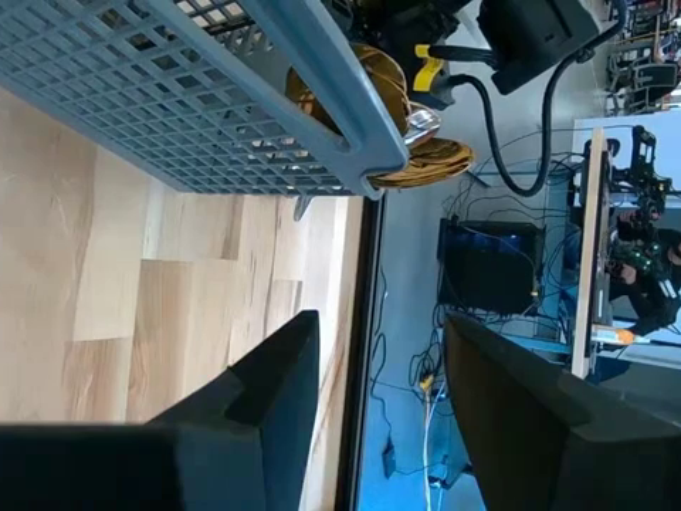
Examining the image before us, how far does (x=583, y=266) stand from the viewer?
2285mm

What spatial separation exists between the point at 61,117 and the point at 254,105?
0.465ft

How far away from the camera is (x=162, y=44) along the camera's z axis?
0.542 feet

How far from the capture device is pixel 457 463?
2.645m

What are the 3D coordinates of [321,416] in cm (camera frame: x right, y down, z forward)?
(-2.1, 17.2, 49.5)

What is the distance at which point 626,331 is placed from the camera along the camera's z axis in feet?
6.887

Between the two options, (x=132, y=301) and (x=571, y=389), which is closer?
(x=571, y=389)

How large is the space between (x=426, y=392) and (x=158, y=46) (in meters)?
2.539

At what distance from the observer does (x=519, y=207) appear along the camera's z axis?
8.904ft

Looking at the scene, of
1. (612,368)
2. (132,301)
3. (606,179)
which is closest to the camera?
(132,301)

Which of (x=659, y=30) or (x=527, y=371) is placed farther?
(x=659, y=30)

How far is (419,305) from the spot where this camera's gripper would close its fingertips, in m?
2.330

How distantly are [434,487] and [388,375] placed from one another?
943 millimetres

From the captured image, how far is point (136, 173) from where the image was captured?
0.999 feet

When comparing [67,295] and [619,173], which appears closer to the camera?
[67,295]

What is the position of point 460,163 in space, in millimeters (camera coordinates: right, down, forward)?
(57, -43, 218)

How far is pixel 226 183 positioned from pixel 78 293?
11.1cm

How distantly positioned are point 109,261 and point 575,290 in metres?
2.637

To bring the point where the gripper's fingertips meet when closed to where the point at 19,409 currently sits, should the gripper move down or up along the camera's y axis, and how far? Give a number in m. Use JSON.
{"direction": "down", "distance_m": 0.068}

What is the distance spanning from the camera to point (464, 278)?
8.200ft

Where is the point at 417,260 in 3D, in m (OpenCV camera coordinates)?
(0.389, 0.025, 2.333)

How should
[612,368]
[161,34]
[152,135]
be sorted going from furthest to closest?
[612,368], [152,135], [161,34]

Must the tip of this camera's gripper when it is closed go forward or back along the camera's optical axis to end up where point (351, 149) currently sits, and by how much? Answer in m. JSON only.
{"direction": "forward", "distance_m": 0.087}

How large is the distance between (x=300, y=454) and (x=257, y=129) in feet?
0.516

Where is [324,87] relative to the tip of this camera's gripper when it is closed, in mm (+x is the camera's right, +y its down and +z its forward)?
(-16, -75, 47)

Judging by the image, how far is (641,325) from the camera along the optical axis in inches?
87.75

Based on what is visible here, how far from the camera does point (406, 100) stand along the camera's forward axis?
0.589 feet
